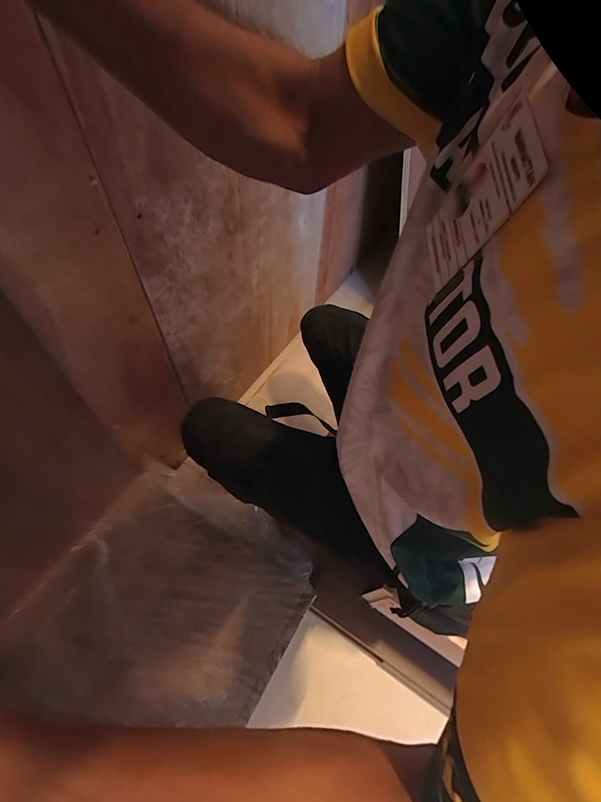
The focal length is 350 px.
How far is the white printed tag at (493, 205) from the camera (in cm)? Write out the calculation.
Edge pixels: (537, 129), (432, 273)
Real size ≈ 10.1 cm
Size in the image = sqrt((537 - 432)^2 + (273 - 129)^2) = 178 px
Depth = focal length * real size / size in the image = 350 * 10.1 / 178 = 19.9 cm
